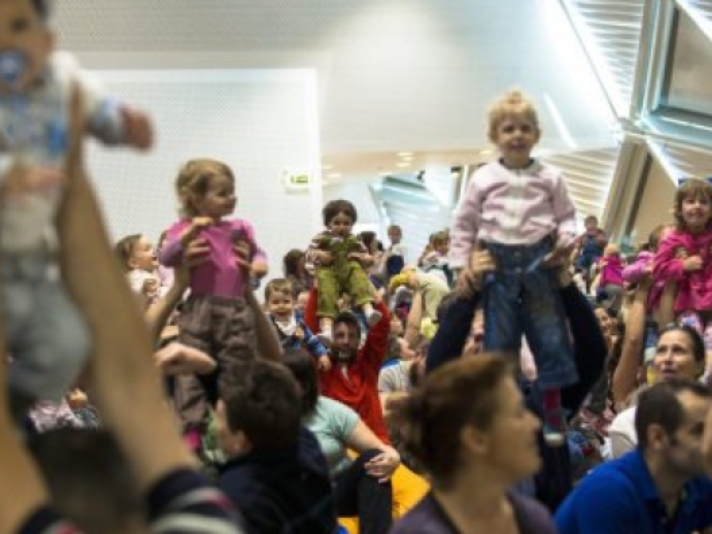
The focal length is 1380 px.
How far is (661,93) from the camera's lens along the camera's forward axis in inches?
851

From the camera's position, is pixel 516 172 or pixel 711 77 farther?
pixel 711 77

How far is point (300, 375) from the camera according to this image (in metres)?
5.52

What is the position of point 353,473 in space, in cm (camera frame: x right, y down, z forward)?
(-1, 94, 626)

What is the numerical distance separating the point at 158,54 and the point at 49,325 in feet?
54.6

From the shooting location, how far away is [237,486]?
4.29 metres

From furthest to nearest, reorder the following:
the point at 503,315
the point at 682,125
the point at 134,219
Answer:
the point at 682,125, the point at 134,219, the point at 503,315

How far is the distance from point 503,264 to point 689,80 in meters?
16.6

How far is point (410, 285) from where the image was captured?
13.7 meters

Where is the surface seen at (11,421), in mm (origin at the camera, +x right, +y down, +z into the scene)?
(-510, 228, 2038)

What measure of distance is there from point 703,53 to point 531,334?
1589 cm

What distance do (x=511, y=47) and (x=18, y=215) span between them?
19.0 m

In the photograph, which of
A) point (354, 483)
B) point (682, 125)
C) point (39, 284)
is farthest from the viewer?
point (682, 125)

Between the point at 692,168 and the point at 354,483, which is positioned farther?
the point at 692,168

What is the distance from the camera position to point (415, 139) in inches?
799

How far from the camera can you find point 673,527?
15.5ft

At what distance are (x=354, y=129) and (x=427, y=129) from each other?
3.63 ft

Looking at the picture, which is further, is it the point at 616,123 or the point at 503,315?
the point at 616,123

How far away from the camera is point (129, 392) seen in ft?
7.01

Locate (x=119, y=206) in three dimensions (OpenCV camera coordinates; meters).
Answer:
(-2.98, -0.77, 17.41)

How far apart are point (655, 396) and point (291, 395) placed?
1201mm

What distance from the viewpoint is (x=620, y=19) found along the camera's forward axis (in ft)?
66.4

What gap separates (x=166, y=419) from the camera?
216cm
